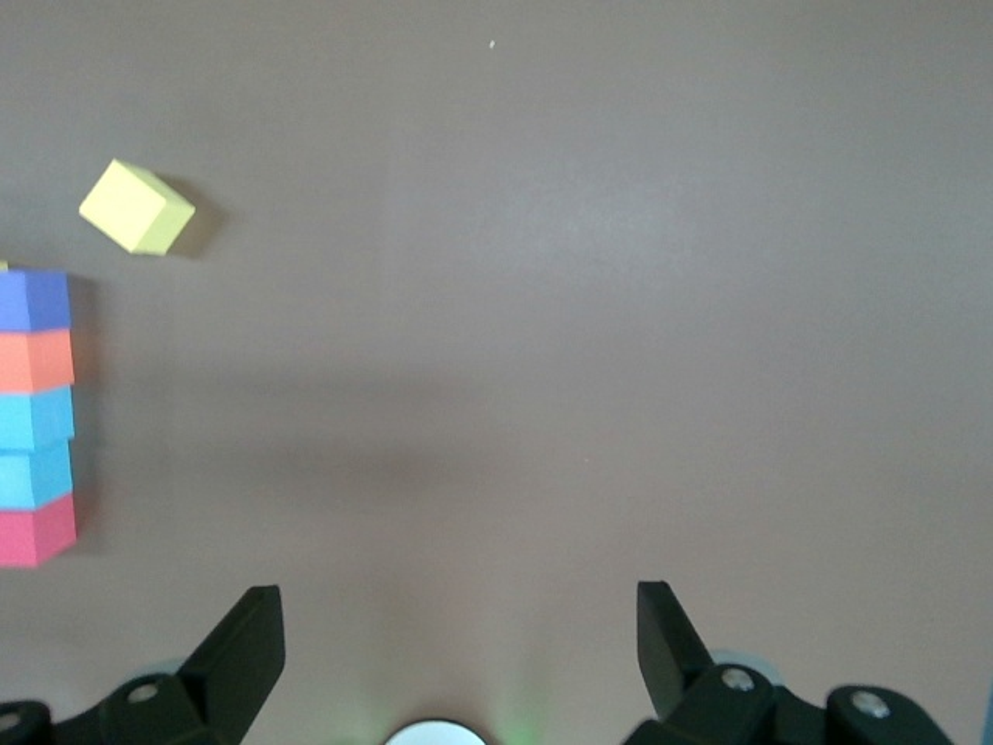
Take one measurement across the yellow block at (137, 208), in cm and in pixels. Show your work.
Real size ≈ 7.3 cm
Edge pixels: (115, 240), (158, 179)
Size in the image = √((158 − 115)² + (240 − 179)²) = 75 px
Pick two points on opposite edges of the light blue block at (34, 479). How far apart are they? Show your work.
Real size ≈ 5.9 cm
Edge pixels: (32, 452), (37, 507)
Size in the image = √((37 − 32)² + (507 − 452)²) = 55 px
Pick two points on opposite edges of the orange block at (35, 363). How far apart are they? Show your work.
Real size ≈ 6.0 cm
Edge pixels: (34, 332), (37, 391)
Size in the image = √((37 − 34)² + (391 − 332)²) = 59 px
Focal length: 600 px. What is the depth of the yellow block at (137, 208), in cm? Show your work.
Distance = focal length × real size / size in the image = 600 × 7.3 / 75 = 58.4 cm
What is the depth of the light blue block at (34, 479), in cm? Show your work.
Distance = focal length × real size / size in the image = 600 × 5.9 / 55 = 64.4 cm
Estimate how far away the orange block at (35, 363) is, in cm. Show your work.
Distance = focal length × real size / size in the image = 600 × 6.0 / 59 = 61.0 cm
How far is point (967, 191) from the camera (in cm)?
64.4
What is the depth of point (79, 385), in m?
0.654
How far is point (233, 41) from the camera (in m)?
0.606
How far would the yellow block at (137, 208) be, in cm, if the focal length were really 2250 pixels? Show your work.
Distance = focal length × real size / size in the image = 2250 × 7.3 / 75 = 219.0 cm
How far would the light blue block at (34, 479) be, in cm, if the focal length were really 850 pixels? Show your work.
Distance = focal length × real size / size in the image = 850 × 5.9 / 55 = 91.2 cm
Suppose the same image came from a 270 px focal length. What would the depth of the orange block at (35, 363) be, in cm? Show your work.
Distance = focal length × real size / size in the image = 270 × 6.0 / 59 = 27.5 cm
